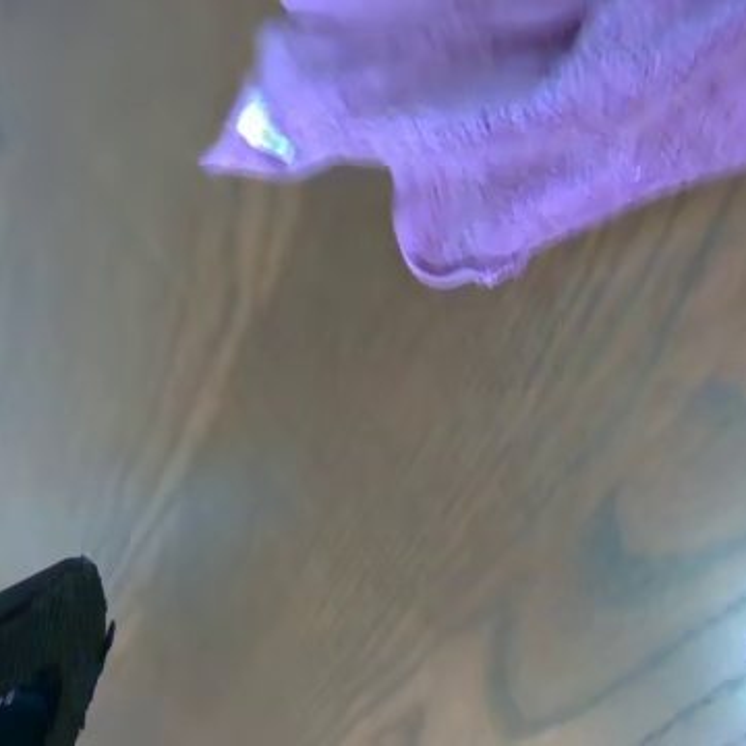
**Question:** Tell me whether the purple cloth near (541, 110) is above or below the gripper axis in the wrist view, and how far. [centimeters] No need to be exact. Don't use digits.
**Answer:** Up six centimetres.

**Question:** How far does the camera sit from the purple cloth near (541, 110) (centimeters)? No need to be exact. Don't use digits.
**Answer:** Seventeen centimetres.

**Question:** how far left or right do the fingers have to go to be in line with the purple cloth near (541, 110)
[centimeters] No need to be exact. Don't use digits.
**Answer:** Right three centimetres.

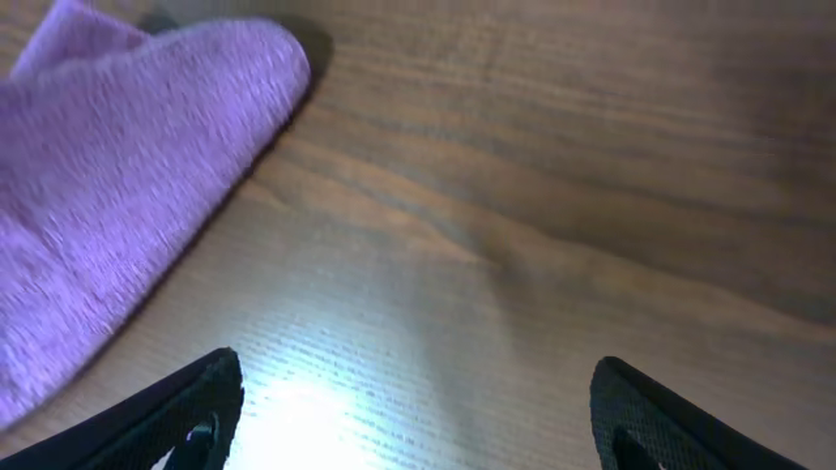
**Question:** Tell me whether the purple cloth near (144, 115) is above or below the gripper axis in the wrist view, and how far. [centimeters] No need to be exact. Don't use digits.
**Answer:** Up four centimetres.

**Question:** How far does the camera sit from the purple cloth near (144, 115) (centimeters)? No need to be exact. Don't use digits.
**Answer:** Nineteen centimetres.

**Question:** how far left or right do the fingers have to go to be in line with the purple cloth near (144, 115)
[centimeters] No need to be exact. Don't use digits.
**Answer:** Left twelve centimetres.

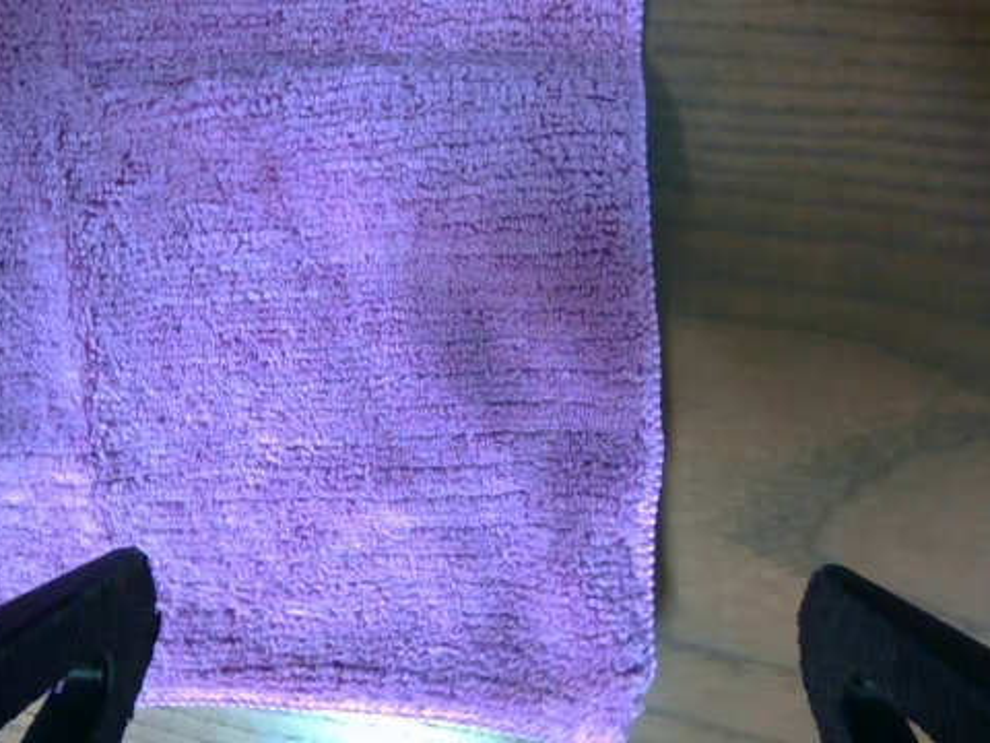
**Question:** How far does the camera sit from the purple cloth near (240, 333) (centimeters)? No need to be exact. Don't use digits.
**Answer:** Seventeen centimetres.

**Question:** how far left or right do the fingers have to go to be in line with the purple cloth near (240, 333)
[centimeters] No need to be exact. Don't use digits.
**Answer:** Left six centimetres.

